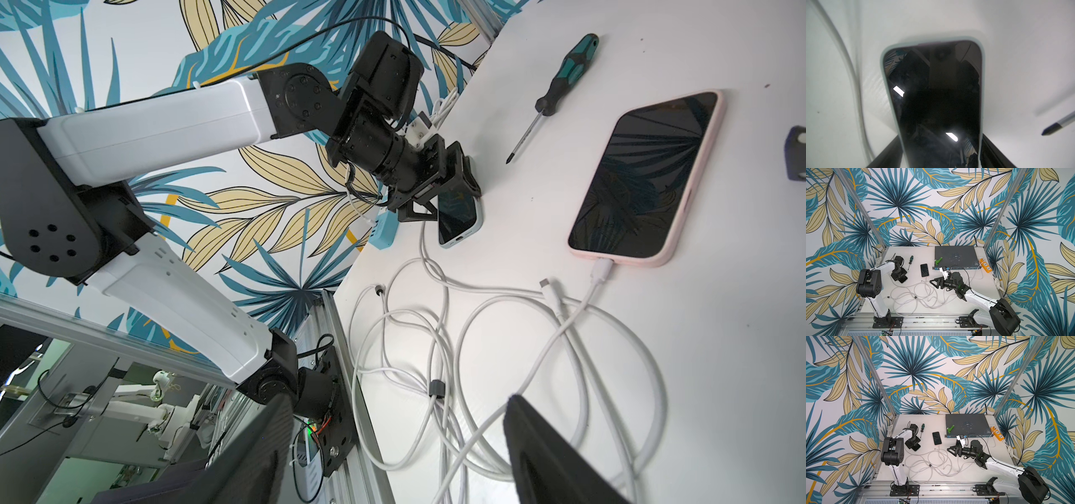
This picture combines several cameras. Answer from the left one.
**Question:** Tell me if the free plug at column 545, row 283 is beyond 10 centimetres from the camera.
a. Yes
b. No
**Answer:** a

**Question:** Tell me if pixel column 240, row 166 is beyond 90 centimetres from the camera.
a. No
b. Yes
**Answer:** a

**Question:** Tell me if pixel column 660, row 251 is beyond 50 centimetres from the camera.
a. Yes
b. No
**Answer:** b

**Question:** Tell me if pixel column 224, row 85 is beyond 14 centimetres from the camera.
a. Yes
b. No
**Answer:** a

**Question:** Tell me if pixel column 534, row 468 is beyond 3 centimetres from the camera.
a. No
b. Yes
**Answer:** b

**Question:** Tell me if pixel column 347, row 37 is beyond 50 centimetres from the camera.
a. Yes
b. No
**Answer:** a

